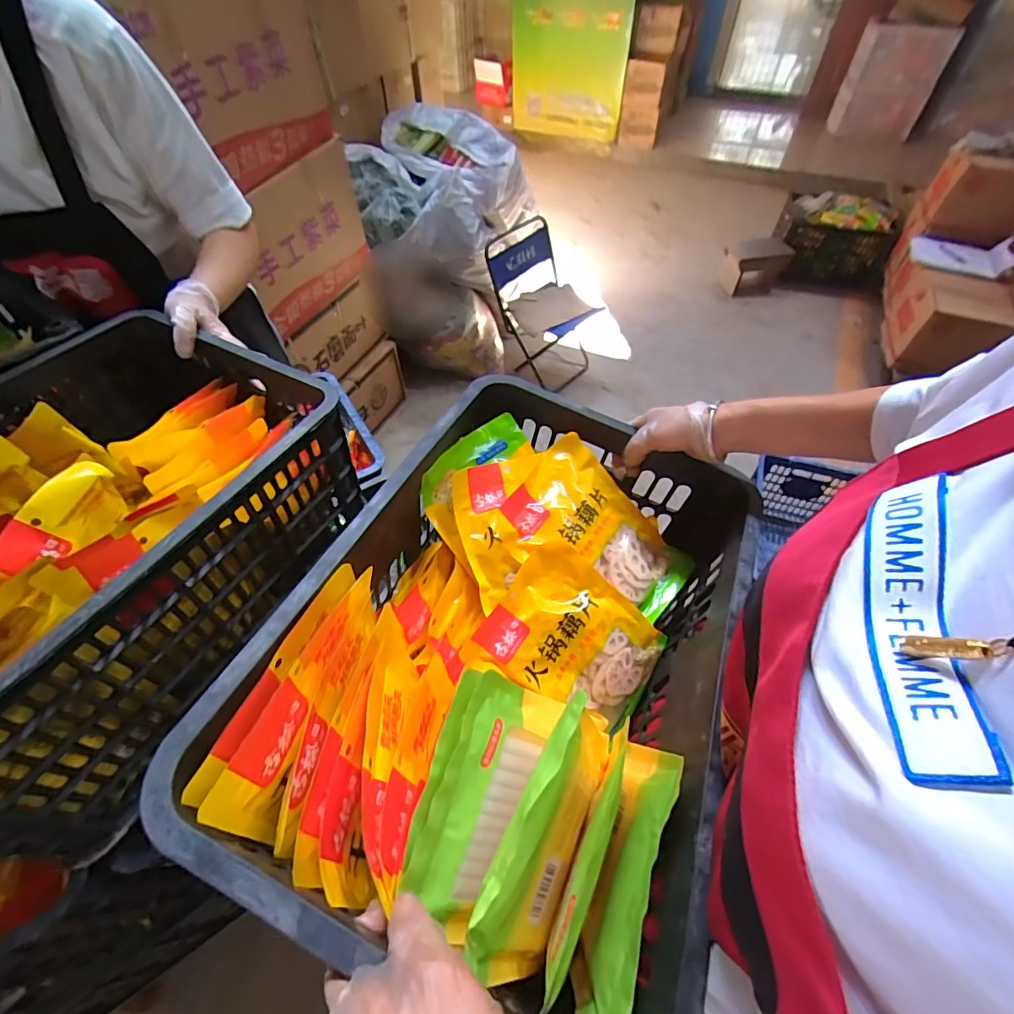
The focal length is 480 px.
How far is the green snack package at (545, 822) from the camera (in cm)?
33.2
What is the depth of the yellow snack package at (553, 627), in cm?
48.1
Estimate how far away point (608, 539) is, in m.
0.50
